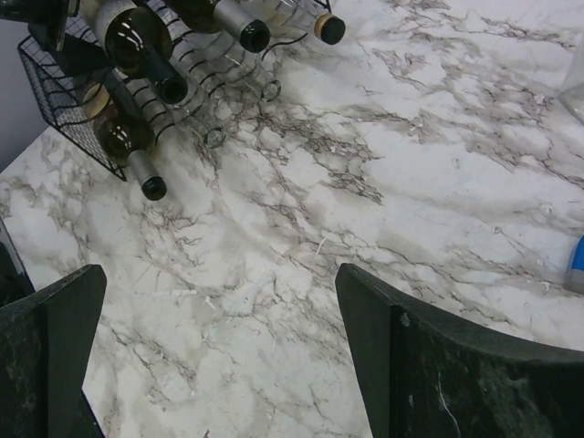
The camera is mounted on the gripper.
Would the wine bottle seen at column 130, row 29 appear on the right or left if this photo were shown unmirrored? Answer in JSON.
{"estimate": "left"}

If the picture were mirrored top-to-bottom, would the wine bottle seen at column 130, row 29 then sit nearer the bottom edge than the labelled bottle seen at column 124, row 134? Answer in JSON.
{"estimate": "yes"}

Which direction, right or left, do you sweep the wine bottle seen at column 130, row 29 to get it farther from the gripper, as the camera sees it? Answer in JSON.
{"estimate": "left"}

Should the camera swing right or left to bring the labelled bottle seen at column 124, row 134 toward the centre of the view? Answer in JSON.
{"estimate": "left"}

